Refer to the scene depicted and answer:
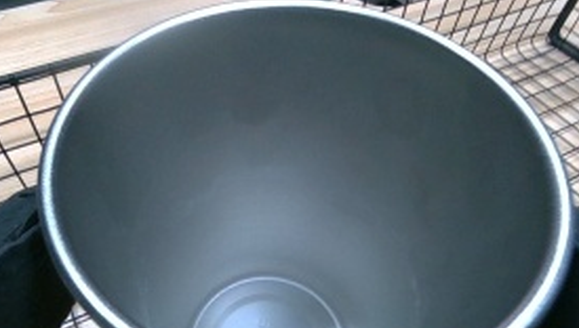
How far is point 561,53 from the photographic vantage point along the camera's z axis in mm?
308

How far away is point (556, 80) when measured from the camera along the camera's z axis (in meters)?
0.288

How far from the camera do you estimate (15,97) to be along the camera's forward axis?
236mm

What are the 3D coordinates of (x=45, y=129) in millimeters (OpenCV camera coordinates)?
(-126, -18, 222)

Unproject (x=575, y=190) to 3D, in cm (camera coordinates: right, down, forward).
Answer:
(13.4, 1.3, 23.3)

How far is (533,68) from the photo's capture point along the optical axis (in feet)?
0.968

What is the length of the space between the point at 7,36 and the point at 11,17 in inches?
0.85

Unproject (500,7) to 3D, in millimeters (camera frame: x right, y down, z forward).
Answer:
(144, -108, 338)

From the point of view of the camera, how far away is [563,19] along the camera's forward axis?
310 millimetres

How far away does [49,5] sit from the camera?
0.294 meters

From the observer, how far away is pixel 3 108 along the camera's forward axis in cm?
23.0

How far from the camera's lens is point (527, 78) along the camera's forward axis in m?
0.287

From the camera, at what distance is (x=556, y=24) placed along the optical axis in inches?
12.25
